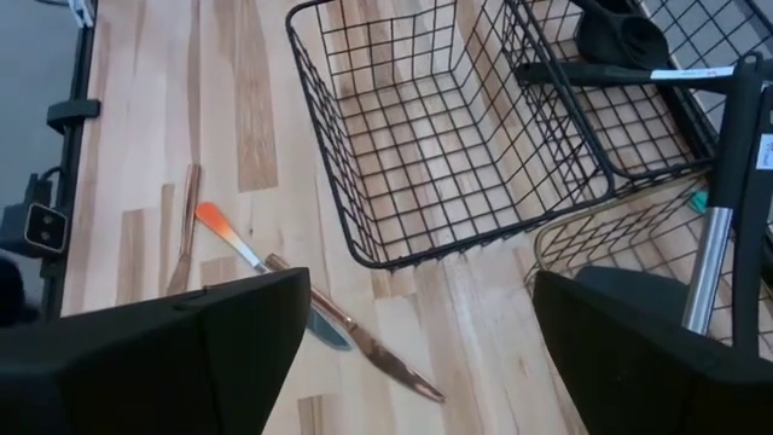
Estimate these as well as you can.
When passing the metal shaft at (713, 247) over to the thin copper-handled utensil at (384, 360), does the object travel rightward in the photo? No.
If you crop this photo a little at a time from the bottom edge, which of the copper handle at (274, 261) or the thin copper-handled utensil at (384, 360) gets cut off first? The thin copper-handled utensil.
If the robot turned its wrist camera as little as possible so that the metal shaft at (713, 247) just slipped out of view, would it turn left or right? Left.
